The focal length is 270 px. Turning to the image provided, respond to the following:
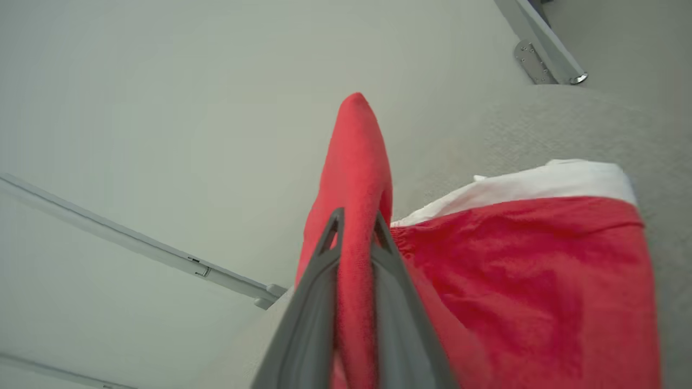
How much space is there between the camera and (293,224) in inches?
26.71

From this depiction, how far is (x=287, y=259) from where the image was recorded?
2.445ft

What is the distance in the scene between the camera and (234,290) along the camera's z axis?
0.794 meters
